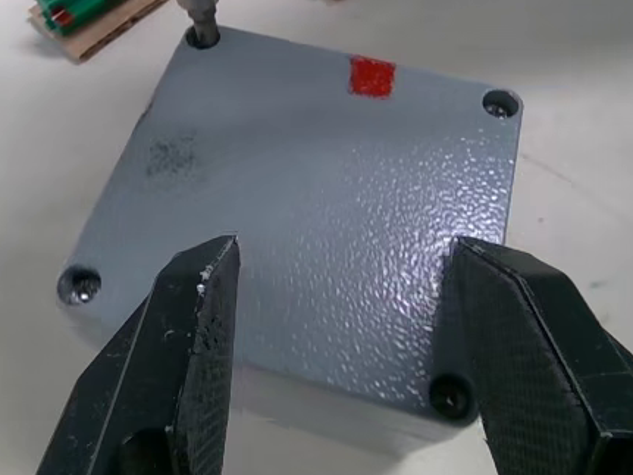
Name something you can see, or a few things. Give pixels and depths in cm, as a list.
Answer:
- lid (312, 231): 10.7 cm

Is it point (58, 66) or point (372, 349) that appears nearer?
point (372, 349)

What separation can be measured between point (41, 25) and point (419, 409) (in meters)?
0.181

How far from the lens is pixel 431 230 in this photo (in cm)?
10.8

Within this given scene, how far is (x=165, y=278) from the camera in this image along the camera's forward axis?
7.6 centimetres

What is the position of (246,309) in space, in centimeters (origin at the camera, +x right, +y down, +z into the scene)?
(-1.2, 1.2, 10.0)

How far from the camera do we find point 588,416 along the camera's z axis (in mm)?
59

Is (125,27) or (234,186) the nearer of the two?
(234,186)

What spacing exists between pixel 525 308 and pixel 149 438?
0.148 feet

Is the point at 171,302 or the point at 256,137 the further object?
the point at 256,137

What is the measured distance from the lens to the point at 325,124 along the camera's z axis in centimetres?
11.7

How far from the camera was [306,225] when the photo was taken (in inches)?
4.22

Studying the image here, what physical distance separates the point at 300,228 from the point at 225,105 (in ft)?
0.106

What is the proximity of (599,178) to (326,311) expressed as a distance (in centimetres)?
12.2

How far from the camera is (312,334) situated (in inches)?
3.87

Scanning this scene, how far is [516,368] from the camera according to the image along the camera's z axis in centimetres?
7.3

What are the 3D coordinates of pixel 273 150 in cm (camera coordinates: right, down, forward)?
(-0.8, -1.7, 11.4)

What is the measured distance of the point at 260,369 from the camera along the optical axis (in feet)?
0.315
